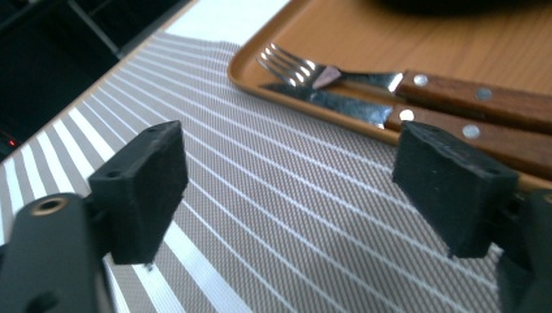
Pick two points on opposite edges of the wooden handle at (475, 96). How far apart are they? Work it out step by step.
True span: about 1.5 cm
Endpoints: (472, 117), (478, 84)
Apparent span = sqrt((478 - 472)^2 + (117 - 84)^2) = 34 px
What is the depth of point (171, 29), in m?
0.392
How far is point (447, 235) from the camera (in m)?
0.079
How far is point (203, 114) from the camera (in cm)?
23.0
